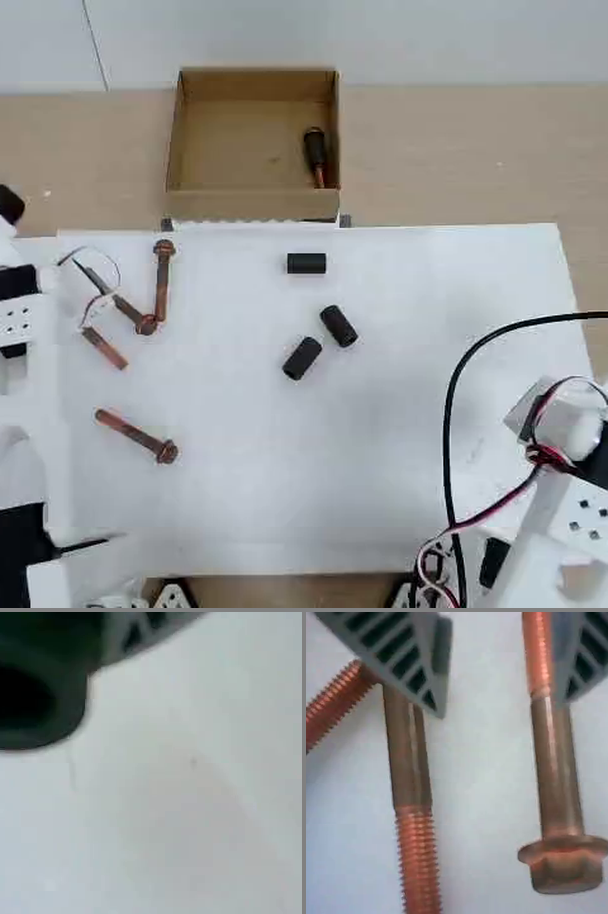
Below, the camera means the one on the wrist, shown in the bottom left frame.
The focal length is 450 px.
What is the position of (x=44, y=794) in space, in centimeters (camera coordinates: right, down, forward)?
(-5.7, 1.7, 25.0)

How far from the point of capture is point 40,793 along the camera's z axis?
25.0 cm

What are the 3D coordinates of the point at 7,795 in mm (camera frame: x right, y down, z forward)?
(-78, 18, 255)

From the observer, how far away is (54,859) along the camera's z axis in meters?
0.250

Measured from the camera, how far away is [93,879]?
0.244 metres

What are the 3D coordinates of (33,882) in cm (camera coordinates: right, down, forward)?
(-6.5, 6.6, 25.3)

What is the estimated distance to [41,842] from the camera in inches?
9.90

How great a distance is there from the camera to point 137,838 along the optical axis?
0.779 feet

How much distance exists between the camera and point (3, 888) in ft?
0.846

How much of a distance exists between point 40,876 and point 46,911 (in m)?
0.020

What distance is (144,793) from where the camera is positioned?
0.235 meters

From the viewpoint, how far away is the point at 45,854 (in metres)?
0.251

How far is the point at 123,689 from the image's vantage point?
9.29 inches
